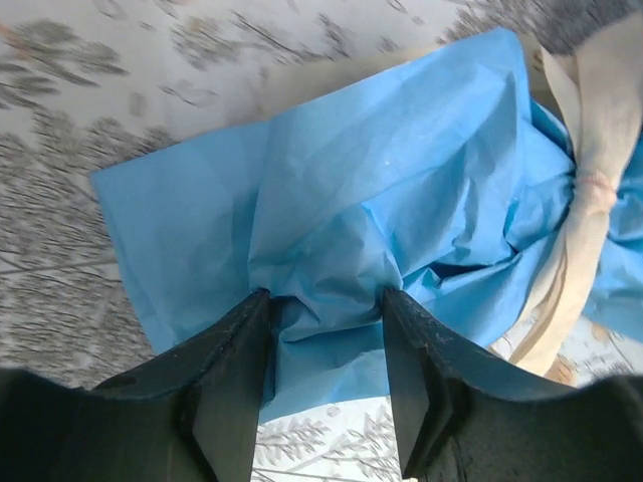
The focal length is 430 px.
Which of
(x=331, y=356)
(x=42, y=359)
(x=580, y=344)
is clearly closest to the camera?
(x=331, y=356)

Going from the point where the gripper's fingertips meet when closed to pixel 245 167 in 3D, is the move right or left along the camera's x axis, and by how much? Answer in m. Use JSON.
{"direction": "left", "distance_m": 0.029}

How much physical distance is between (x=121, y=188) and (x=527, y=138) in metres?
0.14

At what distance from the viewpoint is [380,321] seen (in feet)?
0.46

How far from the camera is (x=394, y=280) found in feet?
0.44

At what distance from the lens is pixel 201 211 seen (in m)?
0.15

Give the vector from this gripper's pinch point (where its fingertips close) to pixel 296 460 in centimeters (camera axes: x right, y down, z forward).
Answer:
(-1.4, 7.4, 3.4)

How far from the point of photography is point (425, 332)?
0.10m

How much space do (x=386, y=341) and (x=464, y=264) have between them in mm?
39

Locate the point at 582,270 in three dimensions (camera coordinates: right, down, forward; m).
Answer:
(0.092, 0.011, 0.148)

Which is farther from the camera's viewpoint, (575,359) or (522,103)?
(575,359)

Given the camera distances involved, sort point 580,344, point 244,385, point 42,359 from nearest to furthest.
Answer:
point 244,385 → point 42,359 → point 580,344

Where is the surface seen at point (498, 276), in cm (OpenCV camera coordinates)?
(6.1, 1.2, 14.6)

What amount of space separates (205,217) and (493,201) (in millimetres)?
95

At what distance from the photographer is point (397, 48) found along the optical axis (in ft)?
0.57

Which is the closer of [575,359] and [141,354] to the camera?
[141,354]

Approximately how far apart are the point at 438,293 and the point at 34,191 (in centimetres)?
13.9

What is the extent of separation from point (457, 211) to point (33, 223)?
139 millimetres

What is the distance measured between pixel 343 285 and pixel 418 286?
30 mm

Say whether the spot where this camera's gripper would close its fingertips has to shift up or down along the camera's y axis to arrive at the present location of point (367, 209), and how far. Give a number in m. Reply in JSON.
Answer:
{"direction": "up", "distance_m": 0.030}

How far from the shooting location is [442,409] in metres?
0.06

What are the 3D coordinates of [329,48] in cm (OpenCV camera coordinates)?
(0.3, -7.4, 16.7)

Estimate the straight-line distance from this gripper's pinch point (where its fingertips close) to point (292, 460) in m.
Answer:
0.08

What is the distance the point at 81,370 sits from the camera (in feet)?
0.51

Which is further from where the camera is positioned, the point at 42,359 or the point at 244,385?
the point at 42,359

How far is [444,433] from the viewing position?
0.207 ft

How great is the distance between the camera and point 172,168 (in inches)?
5.91
